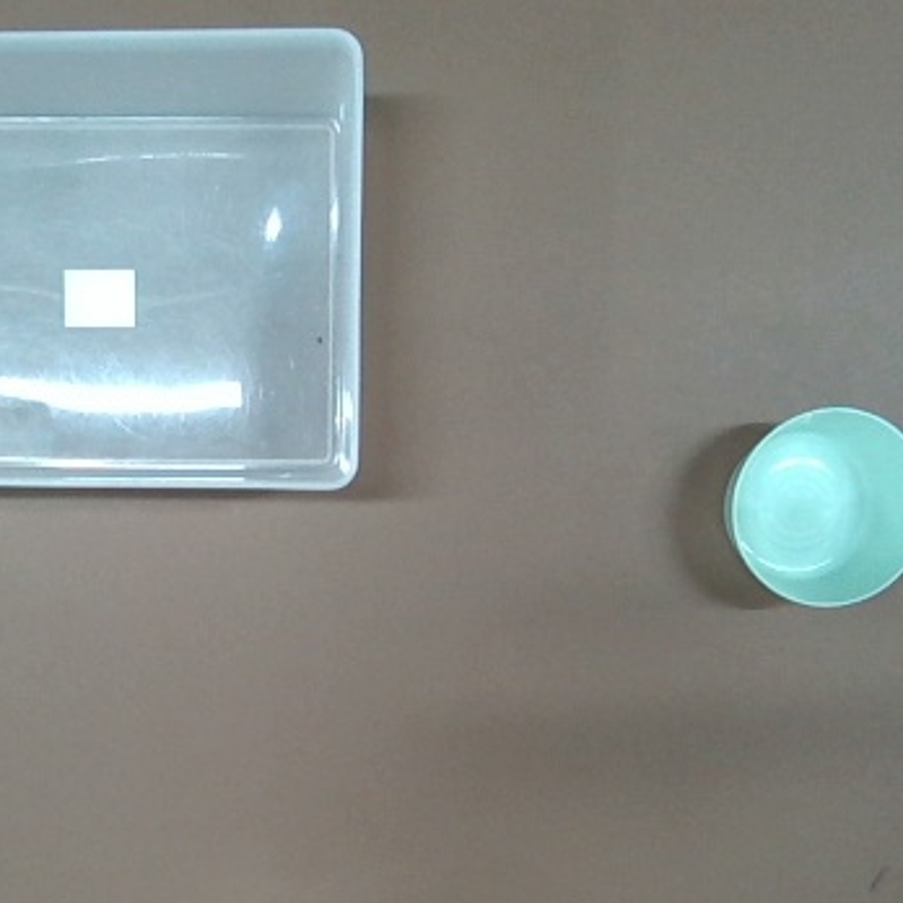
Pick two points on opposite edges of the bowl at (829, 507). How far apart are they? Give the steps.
Physical size ~ 11.9 cm
Opposite edges: (762, 439), (901, 578)
Size in pixels = sqrt((901 - 762)**2 + (578 - 439)**2) = 197 px
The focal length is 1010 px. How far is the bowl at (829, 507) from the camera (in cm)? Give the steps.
Depth = focal length * physical size / size in pixels = 1010 * 11.9 / 197 = 61.0 cm
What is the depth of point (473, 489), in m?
0.644
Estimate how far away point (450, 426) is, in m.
0.640
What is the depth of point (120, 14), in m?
0.617
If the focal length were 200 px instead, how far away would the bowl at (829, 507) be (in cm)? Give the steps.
Depth = focal length * physical size / size in pixels = 200 * 11.9 / 197 = 12.1 cm
